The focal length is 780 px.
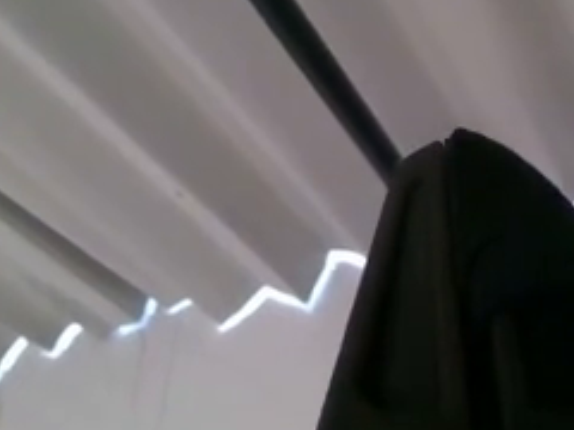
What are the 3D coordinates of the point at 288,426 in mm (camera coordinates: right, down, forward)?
(9, 386, 1451)

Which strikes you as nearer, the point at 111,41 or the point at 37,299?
the point at 111,41

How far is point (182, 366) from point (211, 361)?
7.4 cm

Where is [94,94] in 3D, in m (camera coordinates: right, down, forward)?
(-0.295, -0.191, 1.263)

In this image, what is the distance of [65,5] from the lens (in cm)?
112.3

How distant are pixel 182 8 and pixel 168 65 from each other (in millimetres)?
131

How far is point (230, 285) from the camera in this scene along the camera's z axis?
1.668 metres

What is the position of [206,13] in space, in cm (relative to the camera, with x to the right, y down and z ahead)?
(-10.8, -28.5, 111.1)

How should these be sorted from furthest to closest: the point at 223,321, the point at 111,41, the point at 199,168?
the point at 223,321, the point at 199,168, the point at 111,41

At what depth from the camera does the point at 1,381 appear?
194.8cm

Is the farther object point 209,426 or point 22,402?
point 22,402

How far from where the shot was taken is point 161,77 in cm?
123.0

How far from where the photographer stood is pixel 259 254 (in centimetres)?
157.4

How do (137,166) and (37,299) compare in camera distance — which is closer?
(137,166)

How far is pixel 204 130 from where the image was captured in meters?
1.318

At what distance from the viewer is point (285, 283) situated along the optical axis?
5.214 feet

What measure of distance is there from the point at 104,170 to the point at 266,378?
50.0cm

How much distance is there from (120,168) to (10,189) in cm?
21.8

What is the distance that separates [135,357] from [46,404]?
0.245 meters

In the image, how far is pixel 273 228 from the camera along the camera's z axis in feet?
5.001

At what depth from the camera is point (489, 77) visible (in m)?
1.182

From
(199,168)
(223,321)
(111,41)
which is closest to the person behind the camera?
(111,41)

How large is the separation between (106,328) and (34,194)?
464 mm
